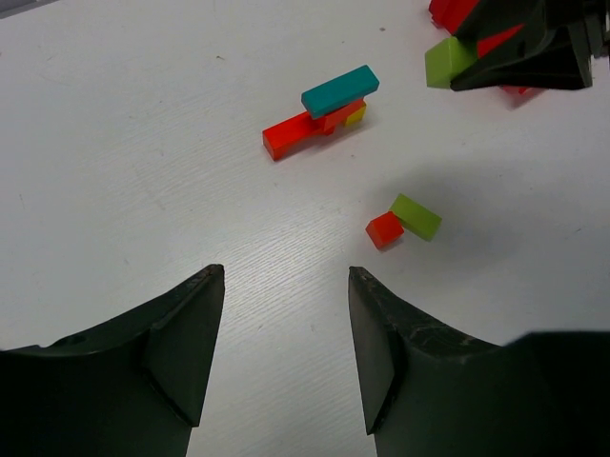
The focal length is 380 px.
Of the yellow block @ column 358, row 114 and the orange-red cube @ column 384, row 228, the object with the smaller distance to the gripper's fingertips is the orange-red cube.
Increasing the gripper's distance from the lime green bar @ column 417, row 219 requires a lateral move to the left.
The teal bar @ column 331, row 95 is, relative to the gripper in this image, on the right.
